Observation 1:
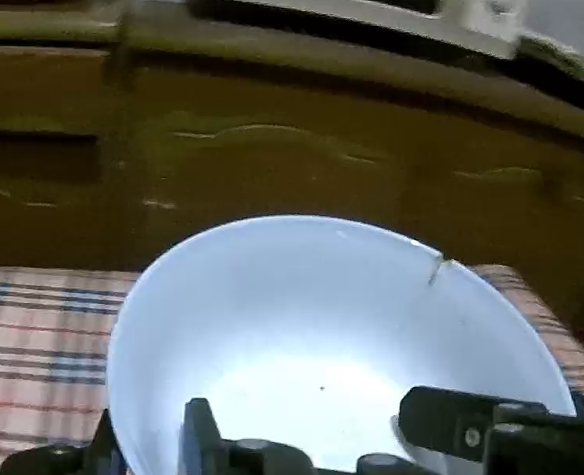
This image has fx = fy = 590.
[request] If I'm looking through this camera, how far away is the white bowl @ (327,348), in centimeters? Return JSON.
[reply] {"result_cm": 20.5}
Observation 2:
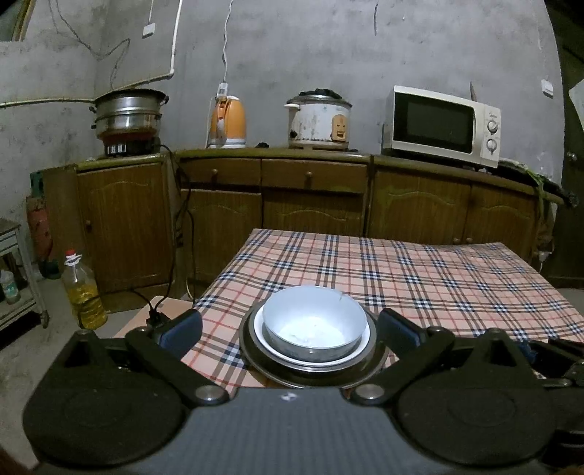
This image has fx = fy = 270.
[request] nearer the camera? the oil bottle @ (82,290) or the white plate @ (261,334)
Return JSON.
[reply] {"result": "white plate"}
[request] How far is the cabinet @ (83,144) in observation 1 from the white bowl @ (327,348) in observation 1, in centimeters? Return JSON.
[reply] {"result_cm": 56.3}
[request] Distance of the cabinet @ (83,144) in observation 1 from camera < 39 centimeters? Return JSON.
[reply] {"result": false}
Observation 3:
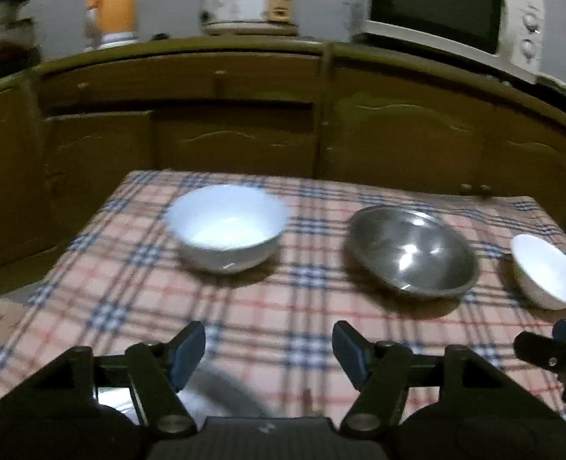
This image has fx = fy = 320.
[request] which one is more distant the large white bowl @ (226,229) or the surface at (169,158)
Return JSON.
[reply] {"result": "surface at (169,158)"}
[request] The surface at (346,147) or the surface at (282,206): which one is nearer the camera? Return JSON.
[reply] {"result": "surface at (282,206)"}
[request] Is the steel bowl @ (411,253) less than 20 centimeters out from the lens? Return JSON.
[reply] {"result": false}
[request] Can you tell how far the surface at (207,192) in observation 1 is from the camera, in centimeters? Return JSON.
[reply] {"result_cm": 73.1}
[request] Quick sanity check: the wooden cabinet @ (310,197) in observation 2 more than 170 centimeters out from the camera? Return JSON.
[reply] {"result": false}
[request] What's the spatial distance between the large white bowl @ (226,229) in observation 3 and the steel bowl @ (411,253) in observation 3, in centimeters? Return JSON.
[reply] {"result_cm": 24.2}
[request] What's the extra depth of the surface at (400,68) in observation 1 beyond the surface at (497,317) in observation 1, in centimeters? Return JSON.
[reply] {"result_cm": 52.2}
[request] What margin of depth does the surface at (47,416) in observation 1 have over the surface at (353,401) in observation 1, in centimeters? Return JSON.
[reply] {"result_cm": 20.6}
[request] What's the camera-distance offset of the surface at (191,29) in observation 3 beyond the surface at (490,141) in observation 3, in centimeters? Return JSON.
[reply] {"result_cm": 36.7}
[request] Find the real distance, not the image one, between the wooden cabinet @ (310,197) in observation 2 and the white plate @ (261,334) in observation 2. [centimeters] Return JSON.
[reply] {"result_cm": 72.2}
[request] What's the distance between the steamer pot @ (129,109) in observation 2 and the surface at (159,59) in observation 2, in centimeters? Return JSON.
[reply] {"result_cm": 83.7}
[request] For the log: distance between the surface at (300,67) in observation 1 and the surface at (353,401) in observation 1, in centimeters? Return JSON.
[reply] {"result_cm": 54.6}
